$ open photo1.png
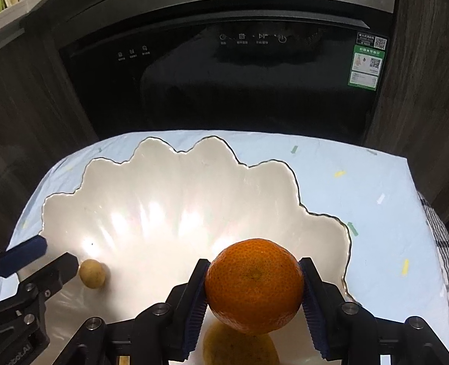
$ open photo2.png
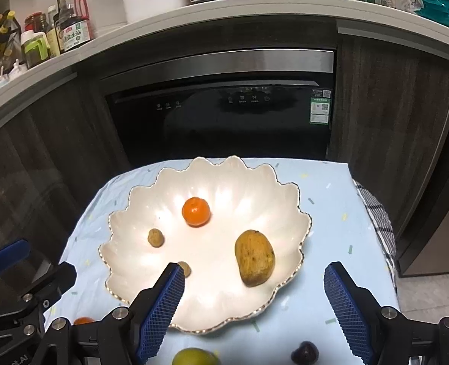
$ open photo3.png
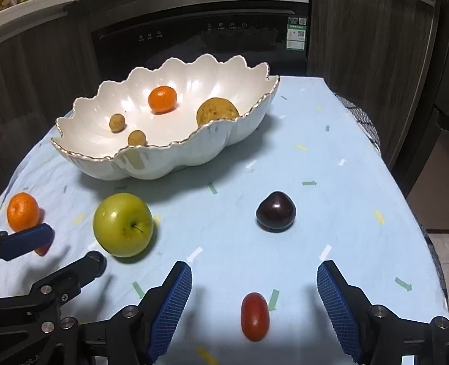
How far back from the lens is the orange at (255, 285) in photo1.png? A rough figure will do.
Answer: Seen from the camera, the orange at (255, 285) in photo1.png lies at a depth of 83mm.
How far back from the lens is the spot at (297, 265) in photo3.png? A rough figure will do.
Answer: The spot at (297, 265) in photo3.png appears at a camera distance of 148mm.
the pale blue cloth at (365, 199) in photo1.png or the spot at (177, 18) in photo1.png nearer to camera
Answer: Looking at the pale blue cloth at (365, 199) in photo1.png and the spot at (177, 18) in photo1.png, what sits nearer the lens is the pale blue cloth at (365, 199) in photo1.png.
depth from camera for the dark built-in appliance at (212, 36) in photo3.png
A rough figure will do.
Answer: Measured from the camera, the dark built-in appliance at (212, 36) in photo3.png is 485mm away.
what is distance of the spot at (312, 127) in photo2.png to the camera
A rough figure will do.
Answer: The spot at (312, 127) in photo2.png is at a depth of 503mm.
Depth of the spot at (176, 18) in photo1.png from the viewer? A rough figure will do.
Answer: The spot at (176, 18) in photo1.png sits 275mm from the camera.
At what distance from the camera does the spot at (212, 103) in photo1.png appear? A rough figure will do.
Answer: Relative to the camera, the spot at (212, 103) in photo1.png sits at a depth of 384mm.
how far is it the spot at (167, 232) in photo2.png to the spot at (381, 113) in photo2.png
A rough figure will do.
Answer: In the real scene, the spot at (167, 232) in photo2.png and the spot at (381, 113) in photo2.png are separated by 510mm, point to point.
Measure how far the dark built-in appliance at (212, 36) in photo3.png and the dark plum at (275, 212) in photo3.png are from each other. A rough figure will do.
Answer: Straight-line distance, the dark built-in appliance at (212, 36) in photo3.png to the dark plum at (275, 212) in photo3.png: 497mm.
